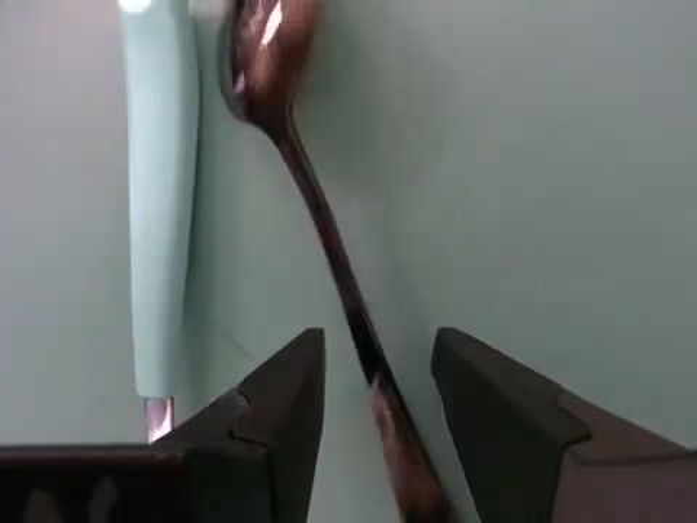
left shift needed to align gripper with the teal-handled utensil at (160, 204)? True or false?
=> true
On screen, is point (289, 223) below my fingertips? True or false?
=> False.
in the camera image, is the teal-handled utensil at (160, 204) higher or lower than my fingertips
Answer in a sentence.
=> In the camera image, the teal-handled utensil at (160, 204) appears higher than the fingertips.
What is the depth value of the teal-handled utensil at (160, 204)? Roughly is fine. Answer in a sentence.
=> From the lens, the teal-handled utensil at (160, 204) is about 5 inches away.
